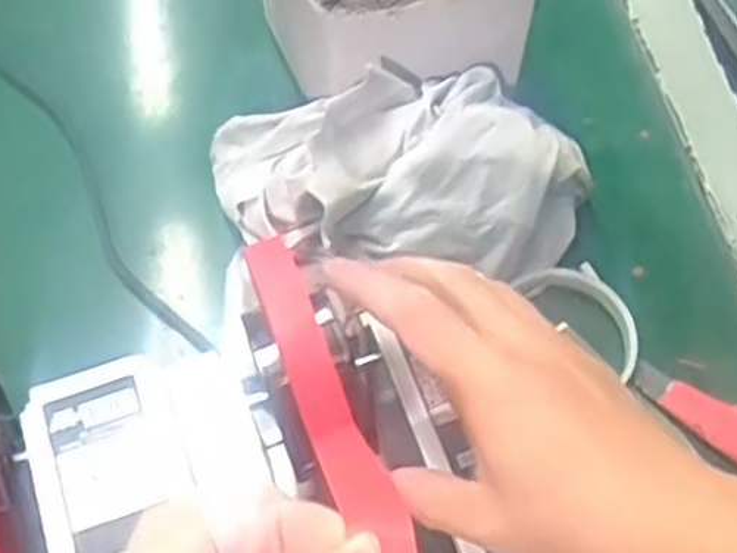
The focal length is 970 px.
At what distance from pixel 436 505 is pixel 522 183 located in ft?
0.796

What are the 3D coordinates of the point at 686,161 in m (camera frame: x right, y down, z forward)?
(0.197, -0.072, 0.595)

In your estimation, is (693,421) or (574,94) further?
(574,94)

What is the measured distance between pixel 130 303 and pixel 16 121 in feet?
0.474

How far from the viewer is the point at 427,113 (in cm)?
50.7

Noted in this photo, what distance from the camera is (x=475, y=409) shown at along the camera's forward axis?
29.1 cm

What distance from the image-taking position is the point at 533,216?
51.7 centimetres

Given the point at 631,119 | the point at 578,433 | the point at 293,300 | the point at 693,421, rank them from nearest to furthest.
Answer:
the point at 578,433 → the point at 293,300 → the point at 693,421 → the point at 631,119

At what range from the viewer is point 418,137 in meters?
0.507

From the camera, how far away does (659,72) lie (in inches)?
24.71

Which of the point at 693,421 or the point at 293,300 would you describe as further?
the point at 693,421

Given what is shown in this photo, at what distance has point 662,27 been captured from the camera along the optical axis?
642 millimetres

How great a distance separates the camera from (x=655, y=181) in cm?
59.2

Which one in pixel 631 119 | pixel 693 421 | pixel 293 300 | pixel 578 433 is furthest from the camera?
pixel 631 119

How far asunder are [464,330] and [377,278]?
3.4cm

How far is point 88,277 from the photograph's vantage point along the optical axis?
54.7 centimetres

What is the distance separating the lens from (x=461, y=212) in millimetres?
506

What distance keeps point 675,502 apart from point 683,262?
31.8 cm

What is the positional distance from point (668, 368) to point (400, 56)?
8.99 inches

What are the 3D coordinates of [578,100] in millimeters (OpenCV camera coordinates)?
(136, -113, 619)

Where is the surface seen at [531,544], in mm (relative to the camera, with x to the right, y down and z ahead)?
(48, 79, 284)

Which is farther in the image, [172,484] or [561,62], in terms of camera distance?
[561,62]

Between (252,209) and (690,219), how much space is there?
0.264 m
